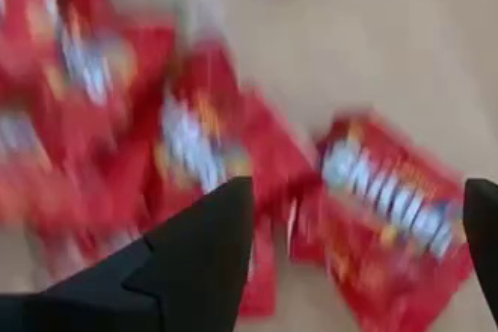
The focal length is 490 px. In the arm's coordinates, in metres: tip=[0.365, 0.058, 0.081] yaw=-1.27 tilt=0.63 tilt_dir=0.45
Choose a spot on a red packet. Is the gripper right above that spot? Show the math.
Red packet: at (388, 231)
Spot straight below the gripper: (364, 211)
Error right in the picture ≈ 0.008 m
Error up in the picture ≈ -0.008 m
Picture right, in the arm's axes = (cos(yaw), sin(yaw)) = (cos(-1.27), sin(-1.27)) = (0.296, -0.955)
Picture up, in the arm's axes = (-sin(yaw), cos(yaw)) = (0.955, 0.296)
Move = error right × picture right + error up × picture up = 0.008 × (0.296, -0.955) + (-0.008) × (0.955, 0.296) = (-0.005, -0.010) m
Goal = tip + move = (0.365, 0.058) + (-0.005, -0.010) = (0.360, 0.048) m
Distance to move = √((-0.005)² + (-0.010)²) = 0.011 m
Lined up (within 0.02 m)? 0.011 < 0.02, so yes
